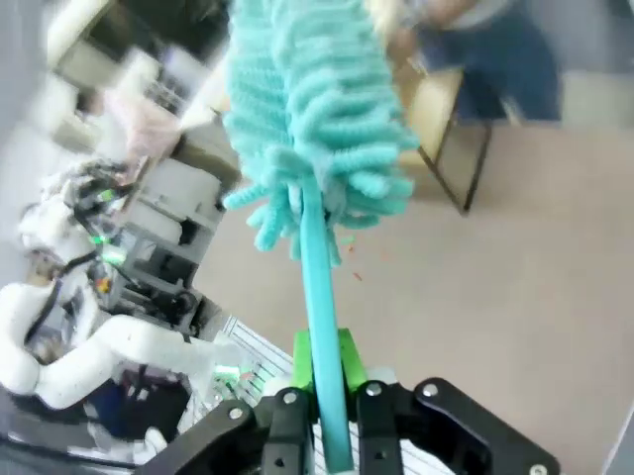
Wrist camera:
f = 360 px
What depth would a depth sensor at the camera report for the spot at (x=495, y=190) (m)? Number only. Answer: 0.595
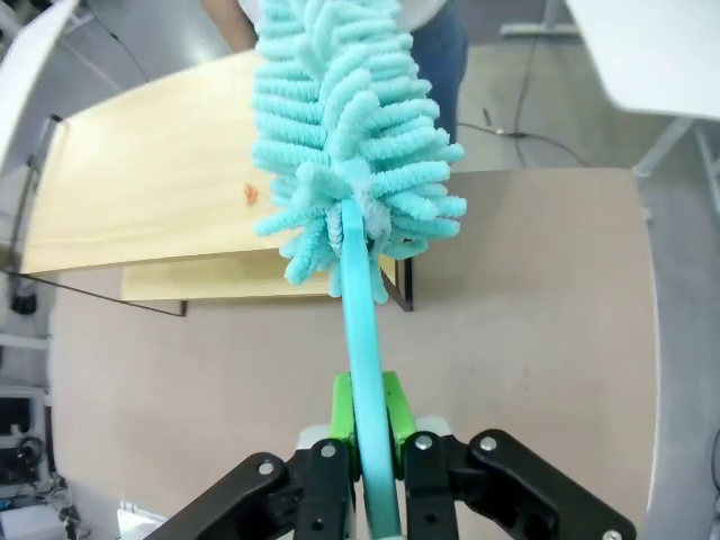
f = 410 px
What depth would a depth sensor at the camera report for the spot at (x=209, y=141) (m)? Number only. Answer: 0.310
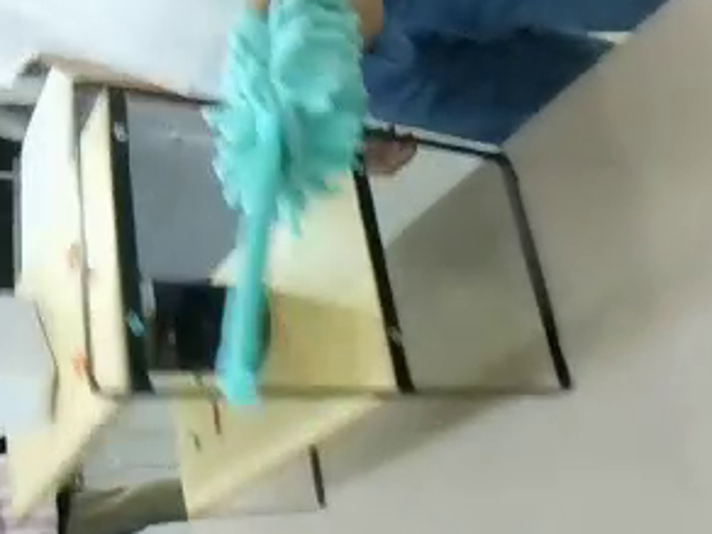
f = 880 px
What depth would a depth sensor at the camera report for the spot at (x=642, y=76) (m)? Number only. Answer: 0.607
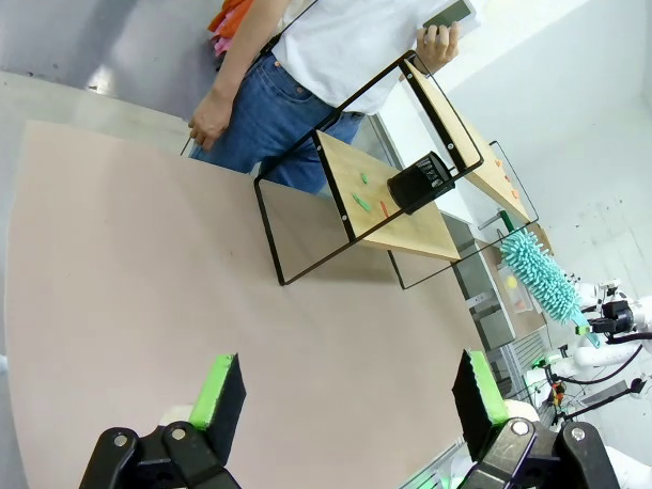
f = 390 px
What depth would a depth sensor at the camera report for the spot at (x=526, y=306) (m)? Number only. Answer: 2.199
